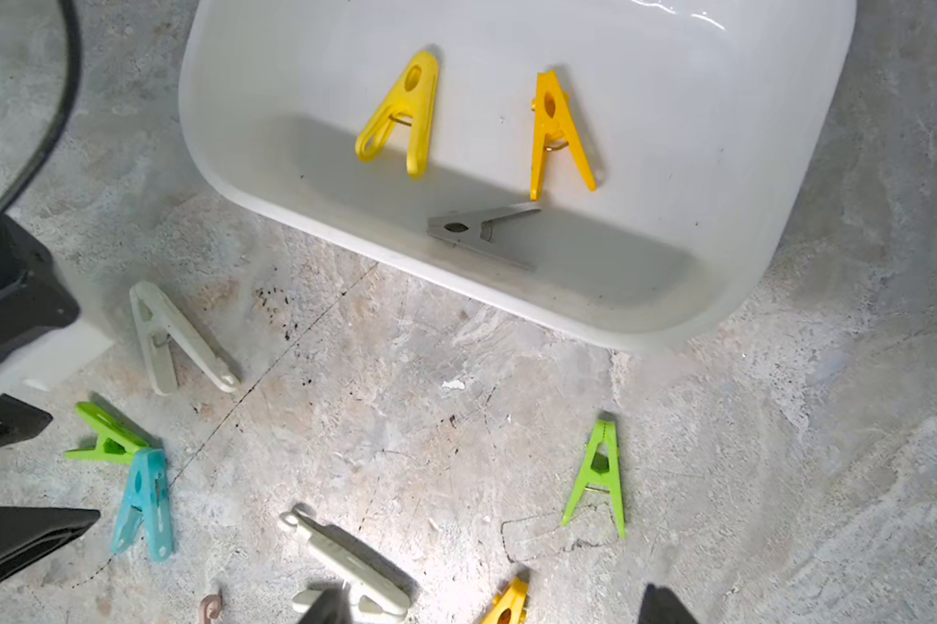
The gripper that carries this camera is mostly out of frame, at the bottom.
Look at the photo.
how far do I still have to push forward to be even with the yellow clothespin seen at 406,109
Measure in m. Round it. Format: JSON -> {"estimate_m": 0.21}
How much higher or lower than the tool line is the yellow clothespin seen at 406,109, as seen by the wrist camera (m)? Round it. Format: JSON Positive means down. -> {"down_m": -0.06}
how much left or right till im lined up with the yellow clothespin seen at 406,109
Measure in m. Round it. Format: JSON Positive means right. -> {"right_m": -0.04}
